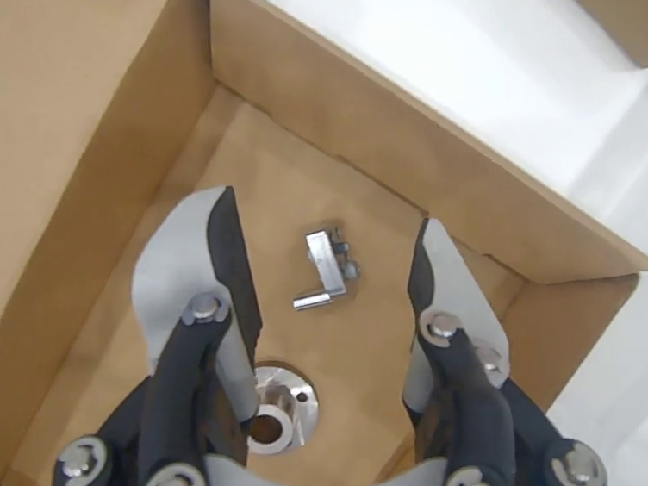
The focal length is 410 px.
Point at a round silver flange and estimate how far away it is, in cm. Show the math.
Location: (283, 422)
Edge pixels: (281, 452), (289, 368)
Size in the image = √((289 − 281)² + (452 − 368)²) = 84 px
Physical size ≈ 4.6 cm
Distance from the camera = focal length × physical size / size in the image = 410 × 4.6 / 84 = 22.5 cm
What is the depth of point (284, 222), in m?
0.225
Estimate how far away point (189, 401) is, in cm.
7.4
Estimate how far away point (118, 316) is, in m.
0.229
